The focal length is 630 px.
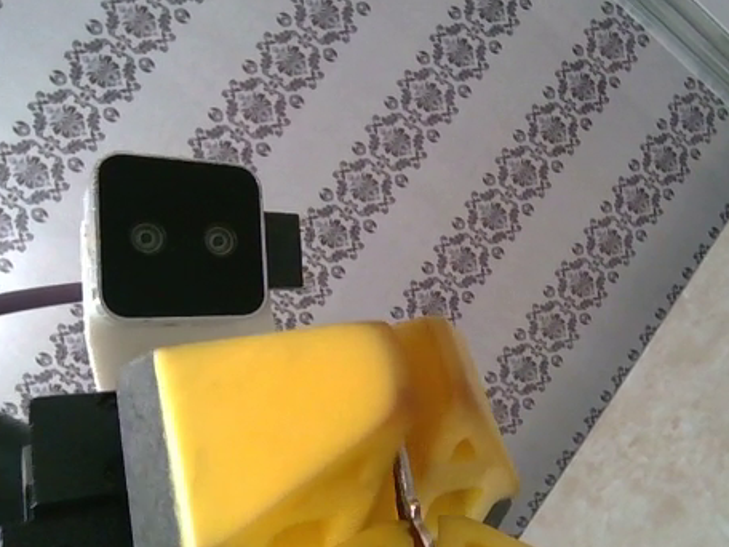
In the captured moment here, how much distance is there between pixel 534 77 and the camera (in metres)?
0.702

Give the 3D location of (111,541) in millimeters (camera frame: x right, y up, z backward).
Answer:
(-53, -56, -131)

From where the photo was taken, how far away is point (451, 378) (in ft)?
0.298

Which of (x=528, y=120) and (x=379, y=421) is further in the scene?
(x=528, y=120)

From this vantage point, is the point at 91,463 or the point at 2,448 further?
the point at 2,448

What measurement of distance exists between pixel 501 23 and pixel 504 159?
14.6 centimetres

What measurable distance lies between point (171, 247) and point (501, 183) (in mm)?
577

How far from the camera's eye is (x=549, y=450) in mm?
714

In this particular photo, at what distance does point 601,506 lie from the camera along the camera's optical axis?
21.79 inches

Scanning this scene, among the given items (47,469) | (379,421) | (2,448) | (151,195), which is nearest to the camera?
(379,421)

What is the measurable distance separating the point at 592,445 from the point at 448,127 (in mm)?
372

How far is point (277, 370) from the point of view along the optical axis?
9.1 cm

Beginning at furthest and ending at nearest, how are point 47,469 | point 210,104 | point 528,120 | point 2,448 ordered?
point 528,120 > point 210,104 > point 2,448 > point 47,469

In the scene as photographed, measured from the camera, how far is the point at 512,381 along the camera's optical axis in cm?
70.9

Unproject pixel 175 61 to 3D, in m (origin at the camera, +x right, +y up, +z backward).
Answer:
(-0.187, 0.209, -0.654)

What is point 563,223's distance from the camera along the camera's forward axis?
711 millimetres

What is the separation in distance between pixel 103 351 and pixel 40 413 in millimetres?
32

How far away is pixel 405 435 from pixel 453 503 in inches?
0.93

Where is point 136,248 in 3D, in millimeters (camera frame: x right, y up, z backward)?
(-57, 6, -164)

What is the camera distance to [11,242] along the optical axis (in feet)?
2.087

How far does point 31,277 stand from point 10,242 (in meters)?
0.038

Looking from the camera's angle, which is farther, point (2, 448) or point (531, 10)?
point (531, 10)

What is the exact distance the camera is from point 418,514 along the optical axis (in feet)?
0.313
